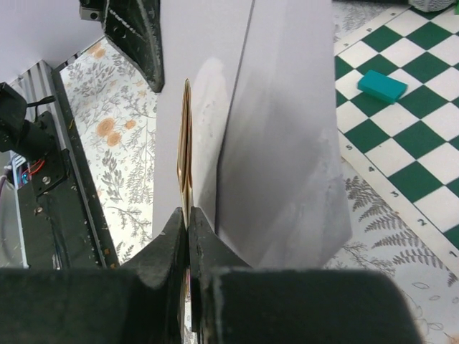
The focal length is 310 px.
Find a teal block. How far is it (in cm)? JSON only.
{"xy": [380, 86], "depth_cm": 37.9}
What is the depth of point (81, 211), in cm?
50.1
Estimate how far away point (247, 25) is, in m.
0.17
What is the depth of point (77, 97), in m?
0.65
